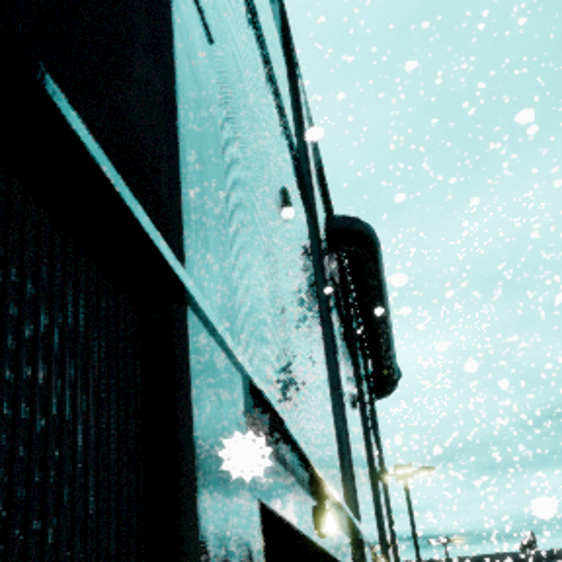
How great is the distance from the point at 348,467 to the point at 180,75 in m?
7.87

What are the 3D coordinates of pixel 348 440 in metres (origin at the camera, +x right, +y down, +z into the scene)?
(1.10, 2.65, 10.37)

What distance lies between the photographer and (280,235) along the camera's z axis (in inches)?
325

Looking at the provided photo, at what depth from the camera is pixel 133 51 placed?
3.58 meters

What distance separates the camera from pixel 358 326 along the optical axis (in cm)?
2582

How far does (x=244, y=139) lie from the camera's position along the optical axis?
6905 mm

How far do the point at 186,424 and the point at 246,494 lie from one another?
0.84 m

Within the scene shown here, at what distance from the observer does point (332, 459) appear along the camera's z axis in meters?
9.32

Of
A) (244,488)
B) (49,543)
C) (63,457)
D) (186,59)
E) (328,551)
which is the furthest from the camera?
(328,551)

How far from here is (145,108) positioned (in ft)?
11.0

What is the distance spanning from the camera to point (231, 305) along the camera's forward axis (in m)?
3.66

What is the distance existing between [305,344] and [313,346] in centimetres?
94

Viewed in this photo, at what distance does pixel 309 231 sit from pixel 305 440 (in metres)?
6.14

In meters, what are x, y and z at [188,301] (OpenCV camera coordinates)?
(-0.41, 0.10, 2.75)

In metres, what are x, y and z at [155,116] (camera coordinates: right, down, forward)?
(-0.65, -0.81, 3.31)

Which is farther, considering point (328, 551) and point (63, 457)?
point (328, 551)

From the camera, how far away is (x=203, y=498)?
2.41 meters

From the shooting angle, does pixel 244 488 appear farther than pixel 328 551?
No

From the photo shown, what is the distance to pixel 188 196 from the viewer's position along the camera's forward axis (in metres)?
3.21

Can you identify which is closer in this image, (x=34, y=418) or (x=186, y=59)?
(x=34, y=418)

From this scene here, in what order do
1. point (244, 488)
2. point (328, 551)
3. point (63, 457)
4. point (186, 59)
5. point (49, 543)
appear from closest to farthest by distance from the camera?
point (49, 543), point (63, 457), point (244, 488), point (186, 59), point (328, 551)

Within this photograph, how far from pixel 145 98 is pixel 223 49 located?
3518 mm

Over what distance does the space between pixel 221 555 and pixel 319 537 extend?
4.46 metres
